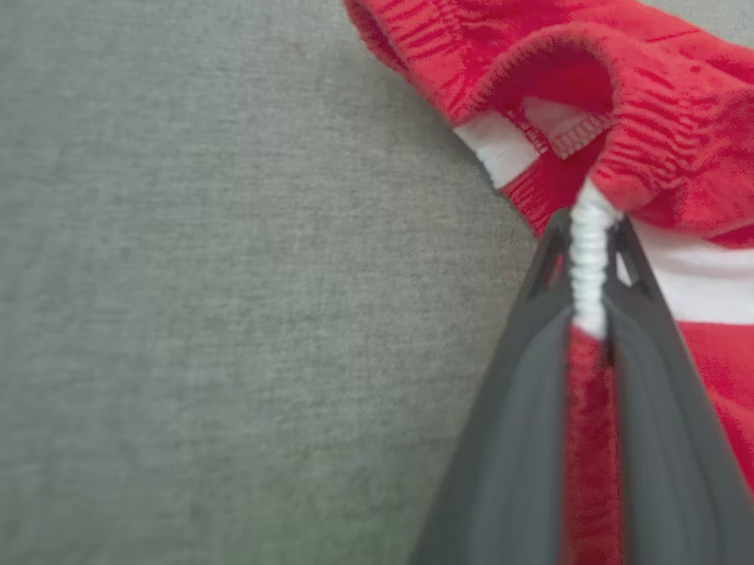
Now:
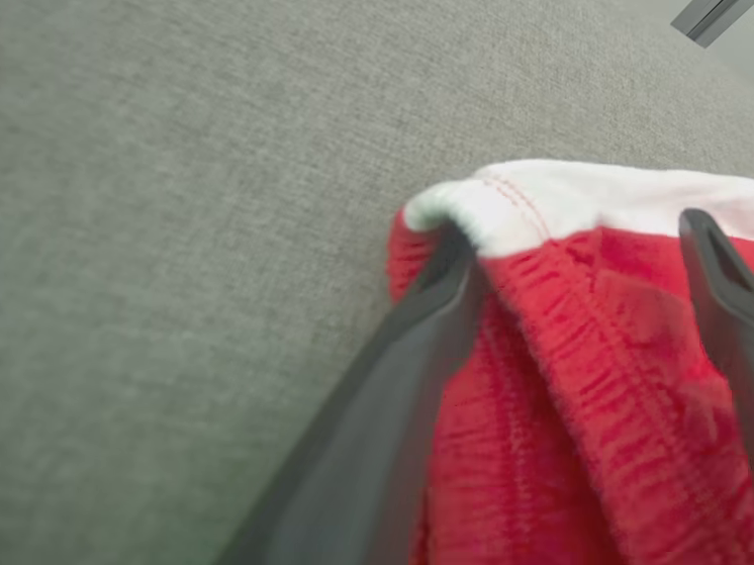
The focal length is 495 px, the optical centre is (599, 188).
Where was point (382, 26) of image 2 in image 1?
out of view
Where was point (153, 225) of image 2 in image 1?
out of view
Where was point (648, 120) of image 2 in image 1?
out of view
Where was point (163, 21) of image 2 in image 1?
out of view
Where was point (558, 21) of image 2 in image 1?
out of view
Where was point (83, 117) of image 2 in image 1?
out of view
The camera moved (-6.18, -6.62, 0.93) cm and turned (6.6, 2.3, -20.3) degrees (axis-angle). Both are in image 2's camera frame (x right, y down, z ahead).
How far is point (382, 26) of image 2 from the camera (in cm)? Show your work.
Match in image 1: out of view, so can't triangulate
Estimated depth: about 15.2 cm
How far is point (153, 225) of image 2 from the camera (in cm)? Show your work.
Match in image 1: out of view, so can't triangulate
Estimated depth: about 9.0 cm
